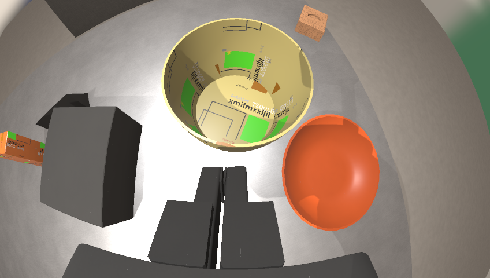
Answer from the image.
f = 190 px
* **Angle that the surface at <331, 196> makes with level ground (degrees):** 0
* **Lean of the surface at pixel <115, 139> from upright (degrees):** 0
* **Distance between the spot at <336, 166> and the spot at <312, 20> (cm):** 26.1
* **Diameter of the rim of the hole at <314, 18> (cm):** 2.5
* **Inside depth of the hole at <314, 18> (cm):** 0.4
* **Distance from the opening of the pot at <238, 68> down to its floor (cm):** 9.7
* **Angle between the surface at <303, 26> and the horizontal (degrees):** 90
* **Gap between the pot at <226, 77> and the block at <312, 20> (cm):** 13.4
